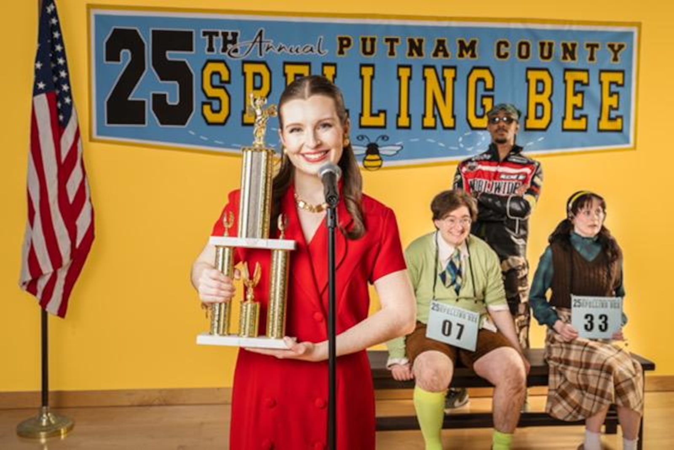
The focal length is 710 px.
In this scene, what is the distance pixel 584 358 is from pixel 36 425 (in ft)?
9.17

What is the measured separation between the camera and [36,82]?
12.1 feet

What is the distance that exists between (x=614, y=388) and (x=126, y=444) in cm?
236

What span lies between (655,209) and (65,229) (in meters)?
3.49

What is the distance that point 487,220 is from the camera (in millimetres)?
3990

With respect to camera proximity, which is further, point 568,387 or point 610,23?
point 610,23

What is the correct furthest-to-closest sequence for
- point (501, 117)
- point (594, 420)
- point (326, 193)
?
point (501, 117) > point (594, 420) > point (326, 193)

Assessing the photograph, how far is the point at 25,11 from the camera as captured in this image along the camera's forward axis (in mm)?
3986

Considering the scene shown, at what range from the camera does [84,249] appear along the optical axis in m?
3.84

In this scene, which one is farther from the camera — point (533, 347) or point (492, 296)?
point (533, 347)

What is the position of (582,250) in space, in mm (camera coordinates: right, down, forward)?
(1212, 126, 3512)

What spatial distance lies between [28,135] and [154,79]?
780 millimetres

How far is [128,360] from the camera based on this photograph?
419 cm

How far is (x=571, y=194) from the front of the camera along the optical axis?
4336 mm

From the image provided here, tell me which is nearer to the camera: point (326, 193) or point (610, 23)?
point (326, 193)

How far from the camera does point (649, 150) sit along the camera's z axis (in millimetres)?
4418

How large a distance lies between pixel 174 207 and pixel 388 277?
8.97 ft

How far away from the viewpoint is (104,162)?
161 inches

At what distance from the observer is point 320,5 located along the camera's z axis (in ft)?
13.6

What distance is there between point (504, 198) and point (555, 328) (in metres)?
0.84

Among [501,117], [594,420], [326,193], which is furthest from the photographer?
[501,117]

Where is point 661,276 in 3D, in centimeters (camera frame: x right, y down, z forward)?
(204, 32, 447)

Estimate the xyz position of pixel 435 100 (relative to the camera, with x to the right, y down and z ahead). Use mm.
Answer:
(590, -743, 4246)
